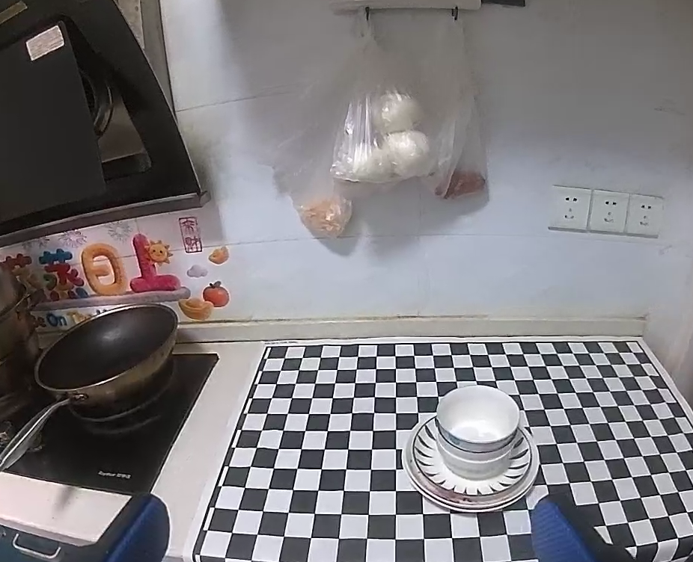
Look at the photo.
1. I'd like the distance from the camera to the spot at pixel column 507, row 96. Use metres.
It's roughly 0.763 m from the lens.
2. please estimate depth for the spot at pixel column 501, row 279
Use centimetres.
93.5 cm.
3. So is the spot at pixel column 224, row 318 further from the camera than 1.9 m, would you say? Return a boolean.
False
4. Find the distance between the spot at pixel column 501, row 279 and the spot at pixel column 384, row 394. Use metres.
They're about 0.352 m apart.
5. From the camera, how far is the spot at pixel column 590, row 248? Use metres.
It's 0.875 m away.
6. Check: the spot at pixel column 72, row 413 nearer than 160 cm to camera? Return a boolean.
True
